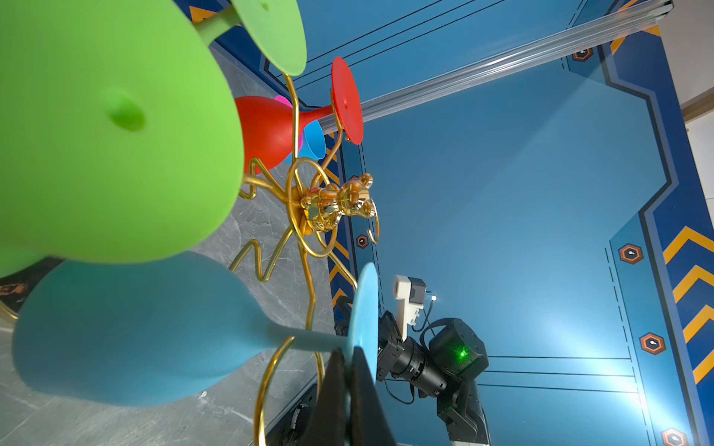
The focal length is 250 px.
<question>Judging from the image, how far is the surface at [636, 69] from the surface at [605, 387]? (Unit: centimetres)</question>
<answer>73.0</answer>
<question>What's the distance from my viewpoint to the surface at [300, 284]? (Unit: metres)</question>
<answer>0.662</answer>
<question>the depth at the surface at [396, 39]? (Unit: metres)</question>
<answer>0.606</answer>
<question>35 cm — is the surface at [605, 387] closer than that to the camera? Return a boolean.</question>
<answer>False</answer>
